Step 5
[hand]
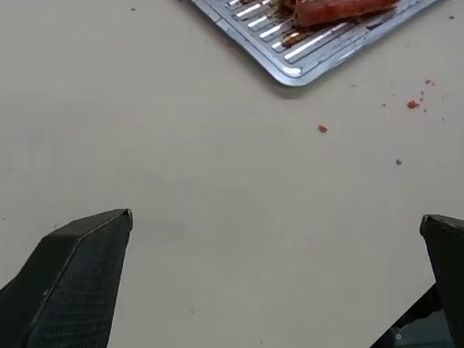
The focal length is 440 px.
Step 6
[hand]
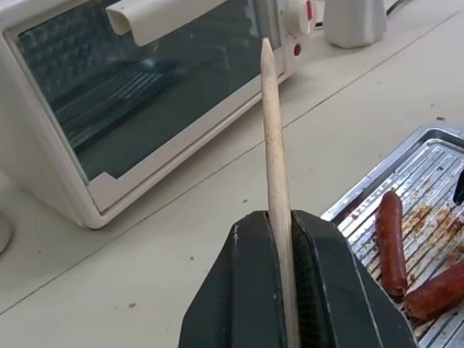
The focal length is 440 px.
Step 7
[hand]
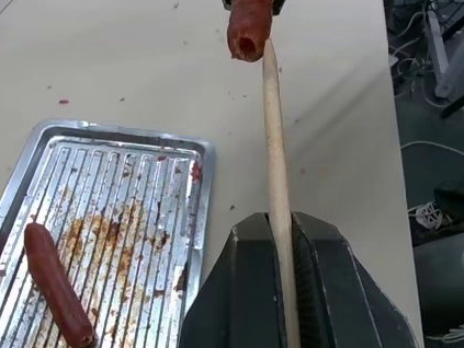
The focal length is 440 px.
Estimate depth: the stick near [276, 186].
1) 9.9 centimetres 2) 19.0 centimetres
1)
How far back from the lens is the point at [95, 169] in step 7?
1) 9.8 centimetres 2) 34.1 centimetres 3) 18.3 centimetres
2)
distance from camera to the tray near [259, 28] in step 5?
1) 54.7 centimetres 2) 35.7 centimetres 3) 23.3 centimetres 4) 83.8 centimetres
2)
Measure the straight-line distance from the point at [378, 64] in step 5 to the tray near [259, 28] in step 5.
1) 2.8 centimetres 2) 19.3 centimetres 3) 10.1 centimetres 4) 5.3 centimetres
3)
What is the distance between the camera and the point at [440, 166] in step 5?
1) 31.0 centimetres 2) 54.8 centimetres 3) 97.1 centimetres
1)
